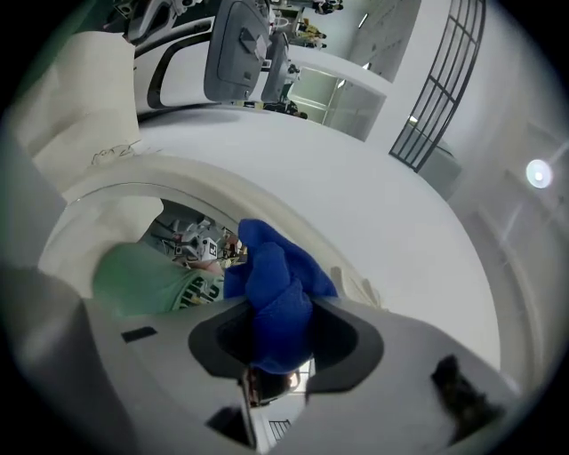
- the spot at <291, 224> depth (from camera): 14 cm
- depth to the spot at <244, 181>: 17 cm
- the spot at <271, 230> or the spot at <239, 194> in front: the spot at <271, 230>
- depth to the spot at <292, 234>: 13 cm
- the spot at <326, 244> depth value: 13 cm
